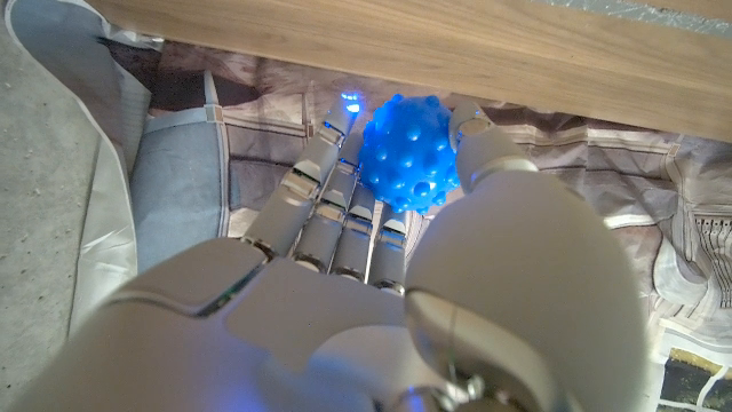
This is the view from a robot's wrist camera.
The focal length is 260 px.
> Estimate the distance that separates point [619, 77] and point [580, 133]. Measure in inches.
About 8.2 inches.
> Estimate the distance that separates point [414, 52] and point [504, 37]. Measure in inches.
About 4.4 inches.
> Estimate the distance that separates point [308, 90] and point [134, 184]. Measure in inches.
About 12.6 inches.
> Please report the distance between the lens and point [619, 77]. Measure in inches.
Approximately 13.3 inches.
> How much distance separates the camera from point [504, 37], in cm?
Close to 28.9 centimetres.
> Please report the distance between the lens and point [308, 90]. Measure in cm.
45.2 centimetres from the camera.
